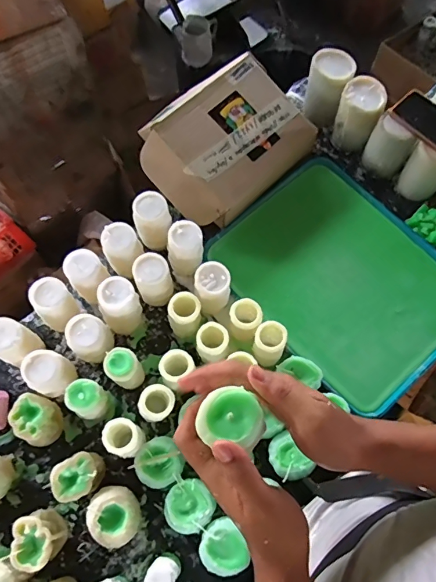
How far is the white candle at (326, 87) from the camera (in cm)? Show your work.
Edges: (344, 50), (310, 120)
Real span ≈ 15.9 cm
Apparent span = √((344 − 310)² + (120 − 50)²) = 78 px
Focal length ≈ 430 px
Distance = focal length × real span ÷ apparent span = 430 × 15.9 ÷ 78 = 87.7 cm
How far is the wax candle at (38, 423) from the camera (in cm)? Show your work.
Edges: (7, 419), (63, 419)
Real span ≈ 8.8 cm
Apparent span = 63 − 7 = 56 px
Distance = focal length × real span ÷ apparent span = 430 × 8.8 ÷ 56 = 67.6 cm
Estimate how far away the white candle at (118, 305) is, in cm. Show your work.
Edges: (119, 276), (119, 334)
Real span ≈ 9.9 cm
Apparent span = 334 − 276 = 58 px
Distance = focal length × real span ÷ apparent span = 430 × 9.9 ÷ 58 = 73.4 cm
